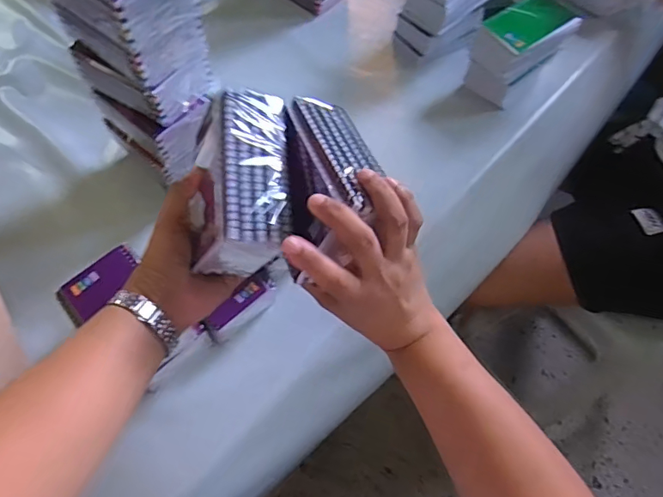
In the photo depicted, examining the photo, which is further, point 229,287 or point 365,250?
point 229,287

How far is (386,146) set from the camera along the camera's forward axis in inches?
30.37

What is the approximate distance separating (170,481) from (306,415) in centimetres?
17.8

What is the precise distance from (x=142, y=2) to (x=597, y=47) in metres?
0.759

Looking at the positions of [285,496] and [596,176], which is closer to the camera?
[596,176]

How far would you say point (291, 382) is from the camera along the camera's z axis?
58.8 cm

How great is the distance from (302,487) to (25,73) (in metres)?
1.133

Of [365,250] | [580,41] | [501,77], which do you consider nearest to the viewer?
[365,250]

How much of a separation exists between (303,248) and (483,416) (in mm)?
197

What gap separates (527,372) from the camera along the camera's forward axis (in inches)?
55.09

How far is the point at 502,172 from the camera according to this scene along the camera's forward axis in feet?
2.459

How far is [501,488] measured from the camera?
0.356 metres

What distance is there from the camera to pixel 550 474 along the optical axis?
13.82 inches

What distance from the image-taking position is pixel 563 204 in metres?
0.904

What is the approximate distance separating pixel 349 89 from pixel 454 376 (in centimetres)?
57.4

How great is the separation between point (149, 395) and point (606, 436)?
1262 mm

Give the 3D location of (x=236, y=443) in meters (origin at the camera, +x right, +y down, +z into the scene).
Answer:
(-0.112, 0.229, 0.564)

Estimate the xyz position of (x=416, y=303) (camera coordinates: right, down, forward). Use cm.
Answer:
(6.9, 4.5, 39.3)

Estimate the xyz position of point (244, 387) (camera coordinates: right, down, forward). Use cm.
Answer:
(-10.7, 17.1, 59.0)

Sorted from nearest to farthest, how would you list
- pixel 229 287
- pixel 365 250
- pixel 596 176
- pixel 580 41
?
pixel 365 250 → pixel 229 287 → pixel 580 41 → pixel 596 176

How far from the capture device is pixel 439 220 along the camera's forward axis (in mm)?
705

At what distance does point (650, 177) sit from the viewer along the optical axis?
0.829 metres

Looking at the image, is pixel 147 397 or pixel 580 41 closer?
pixel 147 397
